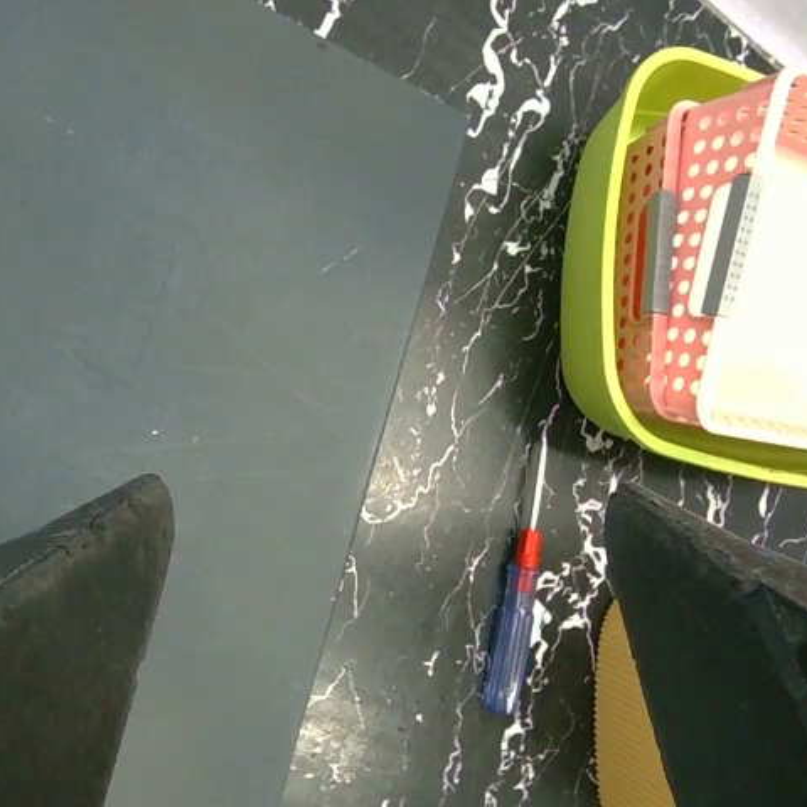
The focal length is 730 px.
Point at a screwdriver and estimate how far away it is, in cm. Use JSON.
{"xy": [518, 605], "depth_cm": 48.0}
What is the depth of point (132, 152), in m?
0.37
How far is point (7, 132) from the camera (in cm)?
34.2
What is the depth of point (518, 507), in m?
0.50
